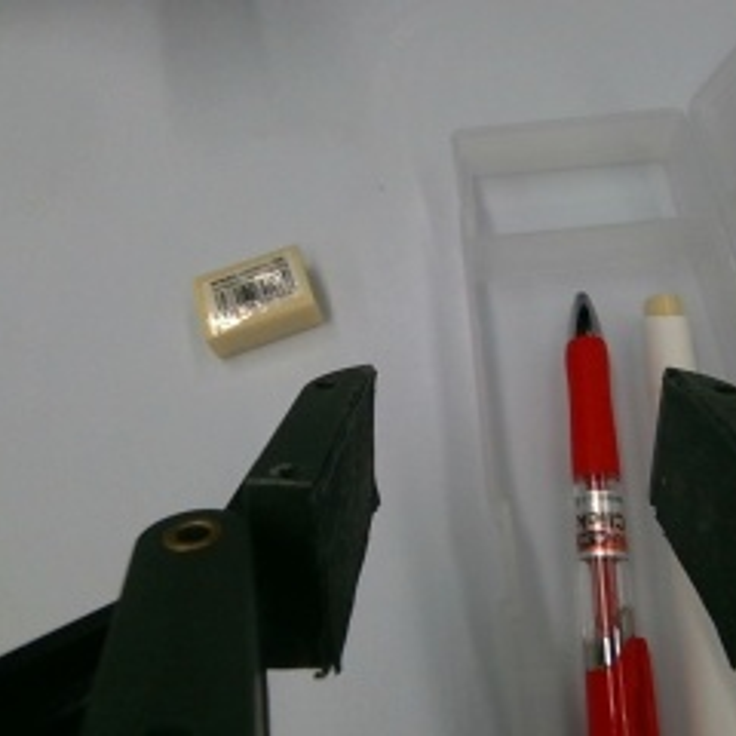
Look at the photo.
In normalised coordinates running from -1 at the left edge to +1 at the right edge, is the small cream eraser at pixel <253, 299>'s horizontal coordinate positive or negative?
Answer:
negative
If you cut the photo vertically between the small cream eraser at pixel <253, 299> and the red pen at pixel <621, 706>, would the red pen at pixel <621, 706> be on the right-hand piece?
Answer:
yes
